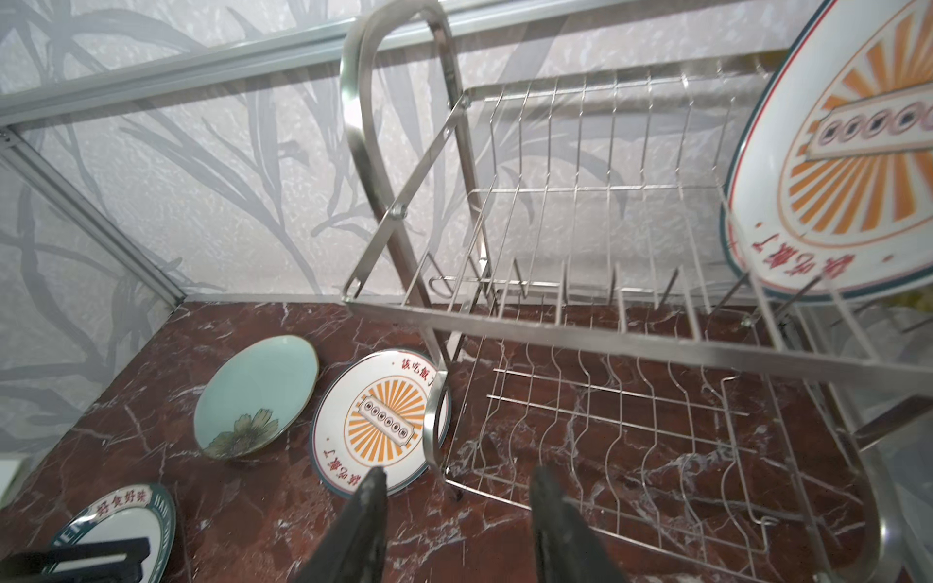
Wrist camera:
Q1. How far would my fingertips travel in a straight line to get to the dish rack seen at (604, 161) in cm? Round it.
A1. 43

Q2. How far would my fingertips travel in a straight line to get to the white orange-sunburst plate seen at (831, 175) in cm? Round it.
A2. 23

